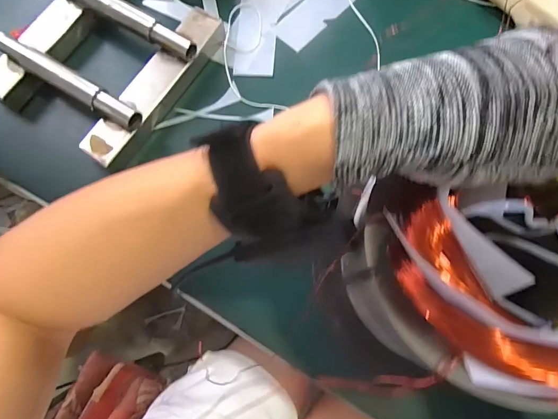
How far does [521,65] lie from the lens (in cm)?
13.1

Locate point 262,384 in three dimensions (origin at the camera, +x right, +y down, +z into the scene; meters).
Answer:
(-0.021, 0.223, 0.468)

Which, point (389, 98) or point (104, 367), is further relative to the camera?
point (104, 367)

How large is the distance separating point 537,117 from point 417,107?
0.041 m

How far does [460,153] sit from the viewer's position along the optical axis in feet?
0.440

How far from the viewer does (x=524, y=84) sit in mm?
128

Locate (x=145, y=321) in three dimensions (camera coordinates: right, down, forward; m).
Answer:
(-0.371, 0.310, 1.014)

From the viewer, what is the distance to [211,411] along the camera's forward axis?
0.440m

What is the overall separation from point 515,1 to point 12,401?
0.531 meters

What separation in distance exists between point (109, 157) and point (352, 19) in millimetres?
305

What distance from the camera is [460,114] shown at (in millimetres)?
130

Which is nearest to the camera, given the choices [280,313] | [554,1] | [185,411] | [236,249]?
[236,249]

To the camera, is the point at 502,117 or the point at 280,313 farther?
the point at 280,313

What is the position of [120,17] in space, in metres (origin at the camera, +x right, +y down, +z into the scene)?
(-0.163, -0.198, 0.365)

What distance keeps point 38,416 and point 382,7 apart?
470 mm

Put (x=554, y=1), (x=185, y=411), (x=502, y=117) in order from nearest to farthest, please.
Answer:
(x=502, y=117) → (x=554, y=1) → (x=185, y=411)

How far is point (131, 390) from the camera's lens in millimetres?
508

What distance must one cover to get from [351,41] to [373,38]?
0.081 ft

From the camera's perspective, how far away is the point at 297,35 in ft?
1.319

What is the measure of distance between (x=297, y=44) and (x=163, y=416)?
0.483 m

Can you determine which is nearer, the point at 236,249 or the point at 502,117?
the point at 502,117

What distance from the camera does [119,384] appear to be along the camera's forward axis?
0.525 m

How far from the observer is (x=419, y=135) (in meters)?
0.134
